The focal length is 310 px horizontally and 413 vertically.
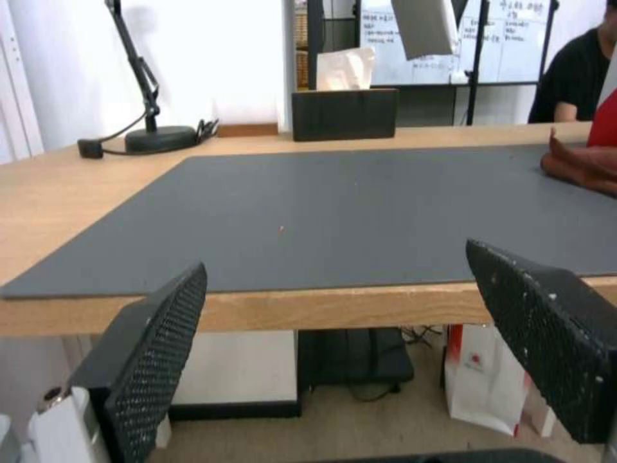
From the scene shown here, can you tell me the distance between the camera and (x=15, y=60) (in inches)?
28.57

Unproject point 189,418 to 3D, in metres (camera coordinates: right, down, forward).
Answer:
(-0.403, 0.462, 1.064)

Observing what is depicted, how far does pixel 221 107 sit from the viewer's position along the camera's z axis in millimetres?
767

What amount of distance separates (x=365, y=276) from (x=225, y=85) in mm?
659

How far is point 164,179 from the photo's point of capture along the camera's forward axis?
1.393ft

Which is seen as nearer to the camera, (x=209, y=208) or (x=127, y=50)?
(x=209, y=208)

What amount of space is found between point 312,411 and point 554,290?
1090mm

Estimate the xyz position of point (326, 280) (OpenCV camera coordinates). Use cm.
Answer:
(1.2, 2.2, 21.0)

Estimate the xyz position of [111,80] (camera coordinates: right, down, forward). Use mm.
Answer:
(-475, -281, 753)

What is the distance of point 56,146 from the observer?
783 millimetres

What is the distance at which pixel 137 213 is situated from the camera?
1.033 feet

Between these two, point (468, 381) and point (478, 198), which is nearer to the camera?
point (478, 198)

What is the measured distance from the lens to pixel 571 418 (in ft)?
0.233

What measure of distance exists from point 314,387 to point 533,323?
1107 mm

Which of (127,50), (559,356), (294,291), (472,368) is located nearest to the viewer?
(559,356)

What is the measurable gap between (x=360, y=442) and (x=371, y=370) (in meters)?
0.183

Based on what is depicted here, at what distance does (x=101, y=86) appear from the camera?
0.758 m

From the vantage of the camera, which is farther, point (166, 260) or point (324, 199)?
point (324, 199)

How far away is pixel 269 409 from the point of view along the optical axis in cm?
105.2

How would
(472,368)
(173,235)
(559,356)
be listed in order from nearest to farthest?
(559,356), (173,235), (472,368)

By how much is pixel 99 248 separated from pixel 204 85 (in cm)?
58.0

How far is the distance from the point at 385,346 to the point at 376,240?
1.006 m

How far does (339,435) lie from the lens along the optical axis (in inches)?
39.96
